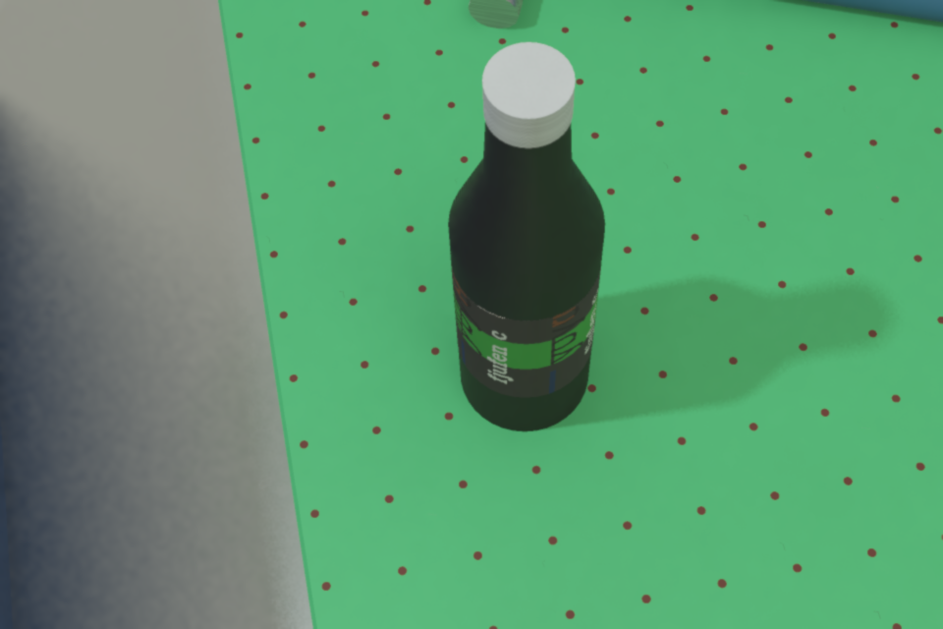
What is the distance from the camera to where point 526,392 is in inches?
24.44

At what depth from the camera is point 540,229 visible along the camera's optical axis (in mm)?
517

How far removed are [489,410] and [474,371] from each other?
34mm

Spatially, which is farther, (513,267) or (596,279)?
(596,279)

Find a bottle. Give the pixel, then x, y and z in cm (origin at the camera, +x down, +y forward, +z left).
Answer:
(526, 249), at (-2.4, 52.3, -2.0)

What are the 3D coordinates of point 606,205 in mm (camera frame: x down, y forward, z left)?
(-54, 714, -67)

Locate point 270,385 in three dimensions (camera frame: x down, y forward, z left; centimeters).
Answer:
(6.7, 135.7, 18.8)

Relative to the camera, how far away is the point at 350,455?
659mm

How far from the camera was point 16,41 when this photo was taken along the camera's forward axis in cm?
154.3

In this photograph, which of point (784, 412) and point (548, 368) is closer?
point (548, 368)

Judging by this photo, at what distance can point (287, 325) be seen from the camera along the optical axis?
2.261 ft

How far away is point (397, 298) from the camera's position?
2.277 feet

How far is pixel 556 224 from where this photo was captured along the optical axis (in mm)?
518

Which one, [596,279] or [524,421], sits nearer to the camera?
[596,279]

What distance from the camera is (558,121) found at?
0.47 m

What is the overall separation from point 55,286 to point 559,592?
0.91 meters

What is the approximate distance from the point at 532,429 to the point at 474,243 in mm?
153

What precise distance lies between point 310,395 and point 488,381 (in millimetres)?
97
